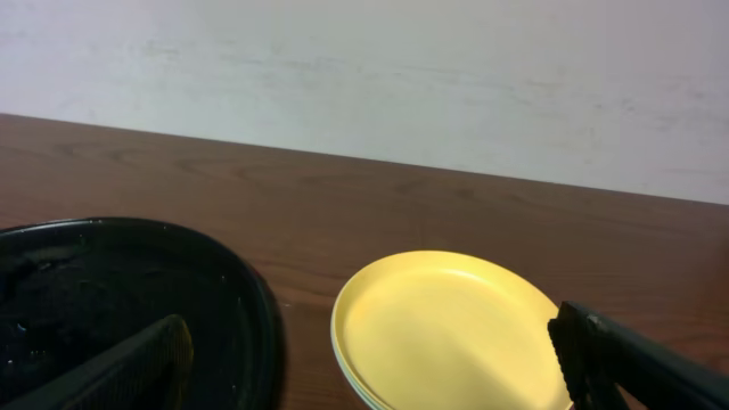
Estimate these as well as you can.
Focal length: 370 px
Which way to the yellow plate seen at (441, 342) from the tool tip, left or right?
right

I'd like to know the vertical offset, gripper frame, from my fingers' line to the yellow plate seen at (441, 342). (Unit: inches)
down: 6.1

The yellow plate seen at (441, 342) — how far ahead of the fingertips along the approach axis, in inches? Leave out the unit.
6.0

